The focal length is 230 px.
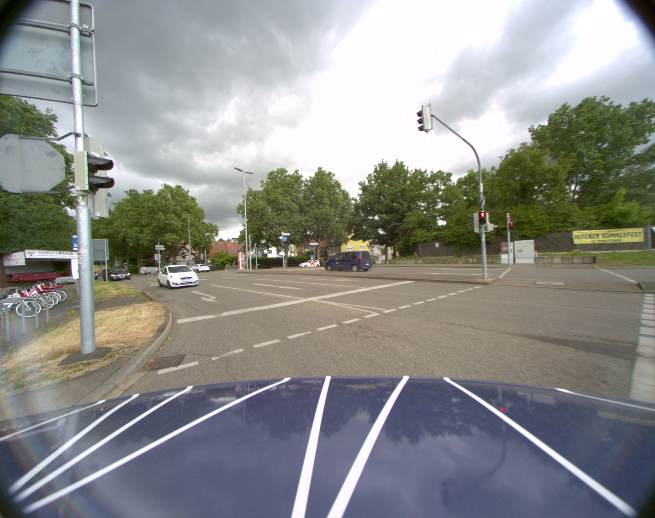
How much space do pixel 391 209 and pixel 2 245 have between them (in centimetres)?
3790

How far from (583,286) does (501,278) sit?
3295mm

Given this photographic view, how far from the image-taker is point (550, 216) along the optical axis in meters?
19.2

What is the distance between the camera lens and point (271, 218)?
4041 cm

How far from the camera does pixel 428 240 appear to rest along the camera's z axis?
2563 centimetres

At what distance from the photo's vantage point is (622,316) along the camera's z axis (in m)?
5.50

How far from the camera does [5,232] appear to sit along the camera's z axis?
18394 mm

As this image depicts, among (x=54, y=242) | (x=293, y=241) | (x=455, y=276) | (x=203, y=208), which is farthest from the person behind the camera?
(x=203, y=208)

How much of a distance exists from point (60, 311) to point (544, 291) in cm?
1944

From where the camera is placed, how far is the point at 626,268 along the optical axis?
1364cm

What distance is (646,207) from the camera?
725 inches

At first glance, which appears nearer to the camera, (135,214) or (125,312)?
(125,312)

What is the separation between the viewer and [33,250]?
62.6 feet

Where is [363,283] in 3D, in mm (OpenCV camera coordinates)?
(1961, 1258, 13145)

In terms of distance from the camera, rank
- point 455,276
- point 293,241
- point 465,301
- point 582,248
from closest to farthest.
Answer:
point 465,301 → point 455,276 → point 582,248 → point 293,241

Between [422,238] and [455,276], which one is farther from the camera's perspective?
[422,238]

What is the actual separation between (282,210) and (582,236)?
1559 inches

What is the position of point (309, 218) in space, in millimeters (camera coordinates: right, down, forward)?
(-3719, -8588, 45518)

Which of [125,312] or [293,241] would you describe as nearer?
[125,312]

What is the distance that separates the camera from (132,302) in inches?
425

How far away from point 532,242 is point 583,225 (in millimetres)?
4743

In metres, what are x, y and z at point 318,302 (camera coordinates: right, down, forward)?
(-0.42, 1.54, 8.79)

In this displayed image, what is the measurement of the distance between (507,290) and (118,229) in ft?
214
